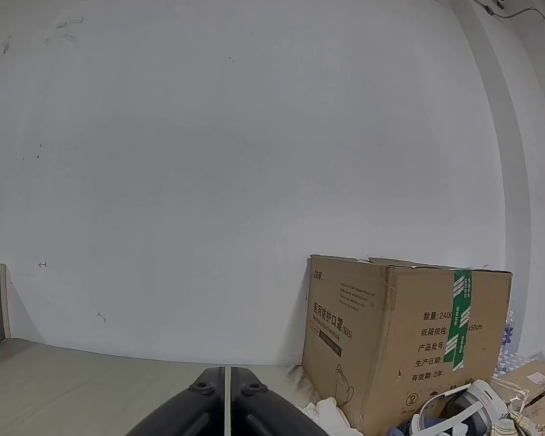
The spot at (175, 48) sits 120.6 cm from the camera.
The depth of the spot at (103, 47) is 114.4 cm.
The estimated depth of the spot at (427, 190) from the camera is 137.3 cm.
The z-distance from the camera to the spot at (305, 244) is 121.1 cm.
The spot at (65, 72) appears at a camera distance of 109.2 cm.
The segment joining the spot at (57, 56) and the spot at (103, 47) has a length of 30.8 cm.
